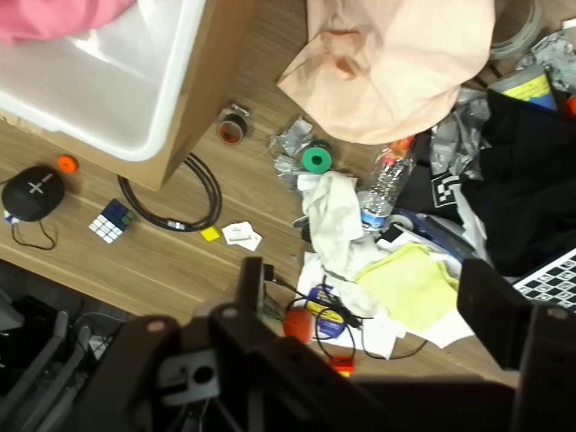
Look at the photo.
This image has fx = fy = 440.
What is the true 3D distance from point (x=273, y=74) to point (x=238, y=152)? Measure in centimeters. approx. 16.1cm
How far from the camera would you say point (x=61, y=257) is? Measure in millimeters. approx. 1087mm
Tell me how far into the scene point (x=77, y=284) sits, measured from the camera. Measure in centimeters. approx. 114.3cm
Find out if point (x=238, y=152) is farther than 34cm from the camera yes
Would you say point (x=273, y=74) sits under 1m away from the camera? yes
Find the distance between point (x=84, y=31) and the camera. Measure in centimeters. approx. 42.8cm
